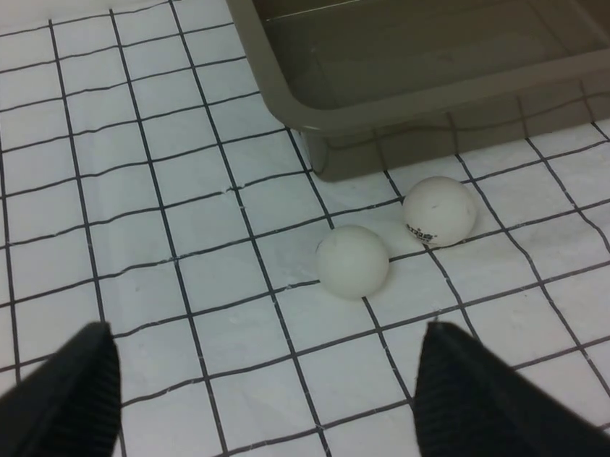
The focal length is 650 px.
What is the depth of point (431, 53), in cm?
48.0
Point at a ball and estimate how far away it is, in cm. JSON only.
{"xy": [352, 255], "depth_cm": 34.7}
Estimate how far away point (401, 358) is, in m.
0.346
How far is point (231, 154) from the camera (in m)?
0.437
